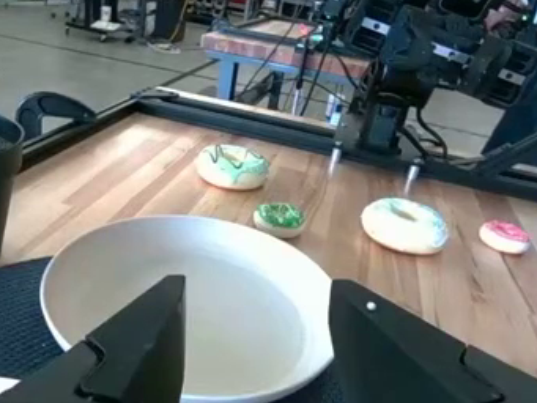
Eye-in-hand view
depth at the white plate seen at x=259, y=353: 0.327 metres
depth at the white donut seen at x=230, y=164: 0.588 metres
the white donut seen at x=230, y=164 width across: 0.082 metres
